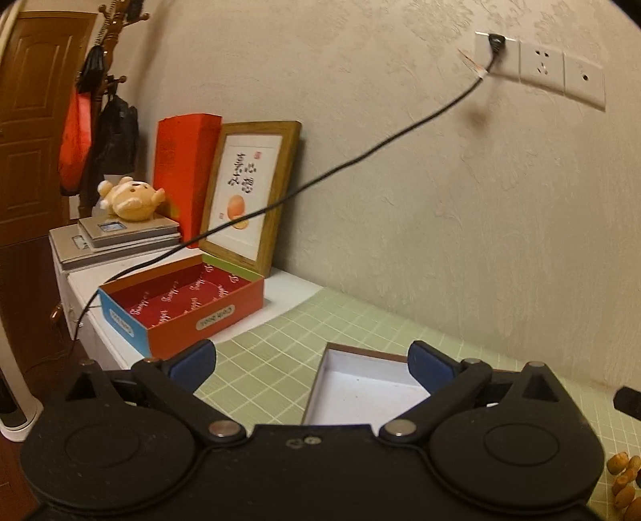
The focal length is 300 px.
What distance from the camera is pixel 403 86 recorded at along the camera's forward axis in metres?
0.469

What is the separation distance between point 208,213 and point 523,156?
72.6cm

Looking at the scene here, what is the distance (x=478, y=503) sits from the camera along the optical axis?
3.5 centimetres

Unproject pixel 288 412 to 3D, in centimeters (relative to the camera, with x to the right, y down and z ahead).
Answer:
(-3.0, 16.0, 31.3)

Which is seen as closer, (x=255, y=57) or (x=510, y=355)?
(x=510, y=355)

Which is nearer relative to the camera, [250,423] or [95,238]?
[250,423]

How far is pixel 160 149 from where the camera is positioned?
30.16 inches

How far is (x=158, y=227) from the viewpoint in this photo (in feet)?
2.351

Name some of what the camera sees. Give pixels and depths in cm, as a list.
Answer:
- shallow white box [361, 393]: 35.6 cm
- desk [281, 361]: 40.2 cm

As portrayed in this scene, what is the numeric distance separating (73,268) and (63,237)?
0.656ft

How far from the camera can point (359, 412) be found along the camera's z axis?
324 millimetres

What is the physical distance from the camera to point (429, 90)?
17.54 inches

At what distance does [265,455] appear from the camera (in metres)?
0.053

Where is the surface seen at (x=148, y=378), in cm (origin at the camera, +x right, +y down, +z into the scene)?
(-5.1, 3.3, 7.8)

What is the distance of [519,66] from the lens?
1.085ft

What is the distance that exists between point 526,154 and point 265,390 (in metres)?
0.540

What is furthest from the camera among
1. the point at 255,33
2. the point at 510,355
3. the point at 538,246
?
the point at 255,33

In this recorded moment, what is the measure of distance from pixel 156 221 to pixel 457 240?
0.754 metres
